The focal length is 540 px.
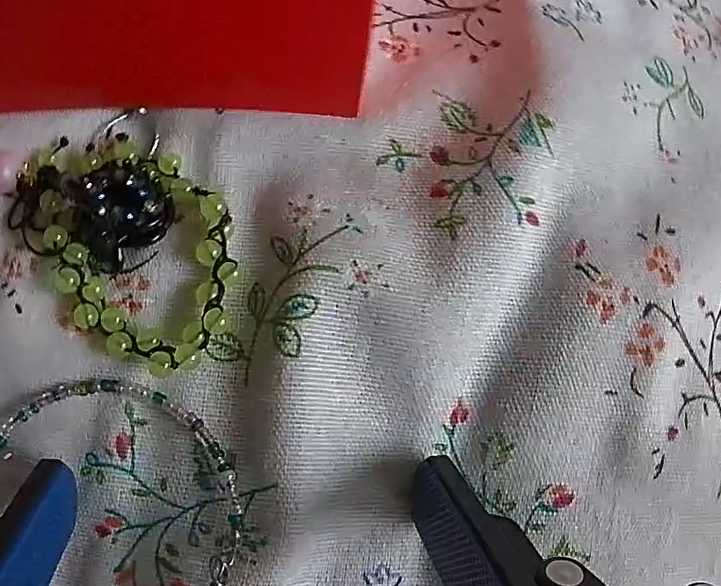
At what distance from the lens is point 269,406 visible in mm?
110

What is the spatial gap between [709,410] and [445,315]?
77 millimetres

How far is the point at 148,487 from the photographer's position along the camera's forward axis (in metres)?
0.106

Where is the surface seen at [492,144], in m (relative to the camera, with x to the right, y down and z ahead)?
(0.032, -0.035, 0.123)

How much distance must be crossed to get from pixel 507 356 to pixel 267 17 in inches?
3.33

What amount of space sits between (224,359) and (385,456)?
4.0 cm

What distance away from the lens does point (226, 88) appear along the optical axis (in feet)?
0.383

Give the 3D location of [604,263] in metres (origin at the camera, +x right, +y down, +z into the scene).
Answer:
(0.059, -0.007, 0.120)

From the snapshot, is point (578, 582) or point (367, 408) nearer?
point (578, 582)

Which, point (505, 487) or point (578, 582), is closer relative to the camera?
point (578, 582)

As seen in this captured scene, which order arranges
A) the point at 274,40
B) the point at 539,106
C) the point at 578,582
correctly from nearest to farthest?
the point at 578,582 < the point at 274,40 < the point at 539,106

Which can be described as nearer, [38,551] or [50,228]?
[38,551]

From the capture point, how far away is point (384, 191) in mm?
123

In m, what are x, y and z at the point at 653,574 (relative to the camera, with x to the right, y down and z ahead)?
(0.076, 0.065, 0.107)

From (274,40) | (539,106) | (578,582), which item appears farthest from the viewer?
(539,106)

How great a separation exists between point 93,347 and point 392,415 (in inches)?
2.67

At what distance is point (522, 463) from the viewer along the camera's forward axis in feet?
0.366

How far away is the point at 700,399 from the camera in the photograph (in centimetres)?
11.8

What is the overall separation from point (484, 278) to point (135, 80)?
0.091 metres

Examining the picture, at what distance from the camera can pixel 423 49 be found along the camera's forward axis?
0.447ft

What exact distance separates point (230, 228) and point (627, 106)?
4.31 inches

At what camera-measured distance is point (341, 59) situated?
10.6 centimetres

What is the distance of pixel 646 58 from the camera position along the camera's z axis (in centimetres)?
13.5
